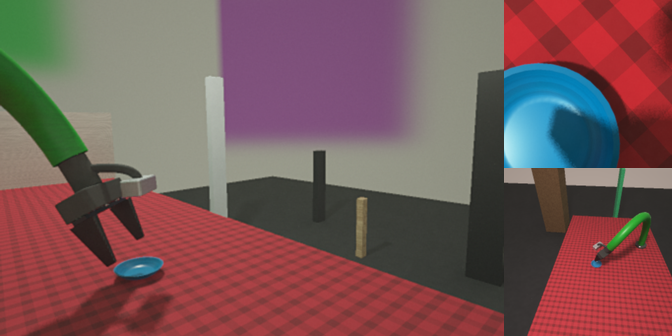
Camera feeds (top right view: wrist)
Measured from the camera, the bowl at (538,138) is 5.1 inches away.
Point (529,95) sits 5.2 inches from the camera.
In this image, the depth of point (586,32) is roughly 5.5 inches.
From the lens, point (656,14) is about 5.5 inches away.
